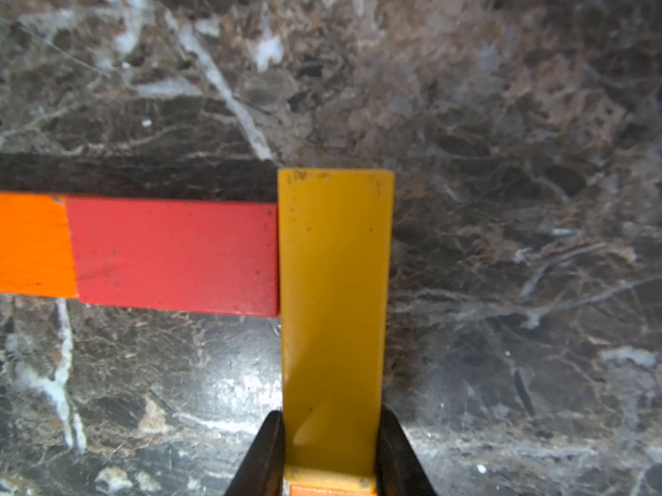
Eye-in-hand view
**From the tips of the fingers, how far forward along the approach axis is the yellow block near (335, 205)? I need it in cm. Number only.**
0.8

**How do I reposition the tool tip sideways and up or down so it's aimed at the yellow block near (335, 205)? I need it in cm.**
0.1 to the right, then 6.7 up

